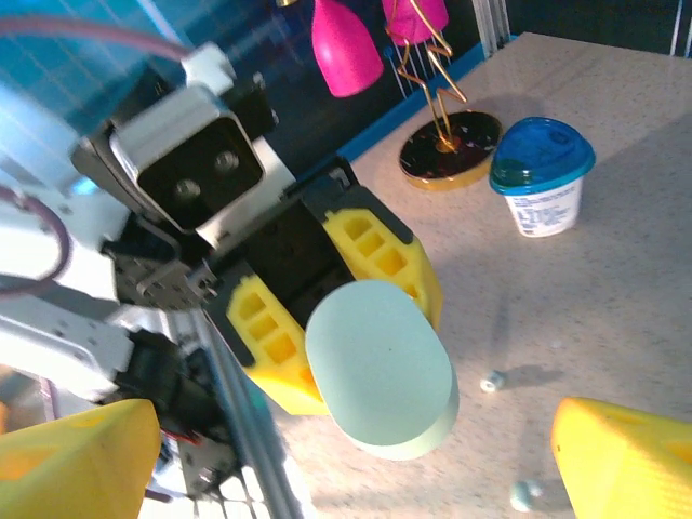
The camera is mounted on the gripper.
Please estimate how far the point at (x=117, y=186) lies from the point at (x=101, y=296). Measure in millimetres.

Around 110 millimetres

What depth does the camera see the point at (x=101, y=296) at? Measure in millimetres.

Around 304 millimetres

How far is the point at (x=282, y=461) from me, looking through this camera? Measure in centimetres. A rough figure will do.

Around 45 centimetres

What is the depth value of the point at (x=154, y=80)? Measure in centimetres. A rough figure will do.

Around 23 centimetres

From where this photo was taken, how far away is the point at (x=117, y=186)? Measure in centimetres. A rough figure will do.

Around 23 centimetres

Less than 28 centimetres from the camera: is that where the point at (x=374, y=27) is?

No

